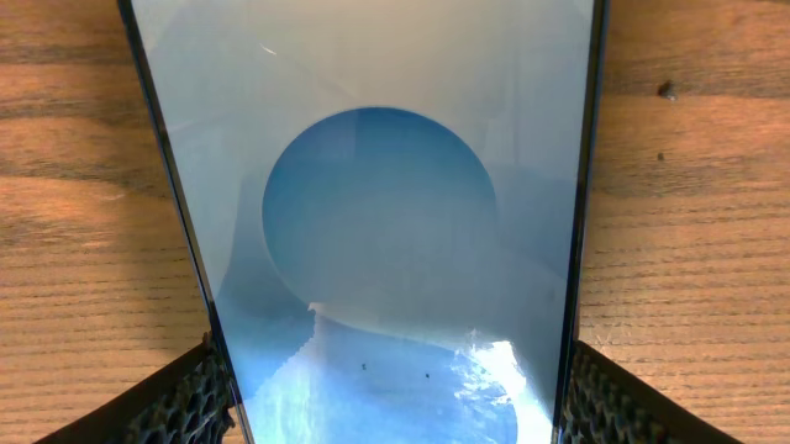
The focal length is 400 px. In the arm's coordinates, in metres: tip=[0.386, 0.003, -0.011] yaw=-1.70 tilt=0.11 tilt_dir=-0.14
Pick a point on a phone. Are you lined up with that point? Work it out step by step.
Phone: at (395, 222)
Spot straight below the gripper: (394, 364)
Offset right in the picture ≈ 0.000 m
Offset up in the picture ≈ 0.036 m
Picture right, in the arm's axes = (cos(yaw), sin(yaw)) = (cos(-1.70), sin(-1.70)) = (-0.129, -0.992)
Picture up, in the arm's axes = (-sin(yaw), cos(yaw)) = (0.992, -0.129)
Move = offset right · picture right + offset up · picture up = 0.000 · (-0.129, -0.992) + 0.036 · (0.992, -0.129) = (0.036, -0.005) m
Goal = tip + move = (0.386, 0.003) + (0.036, -0.005) = (0.422, -0.002) m
Distance to move = √(0.036² + (-0.005)²) = 0.036 m
Lined up (within 0.02 m)? 0.036 ≥ 0.02, so no
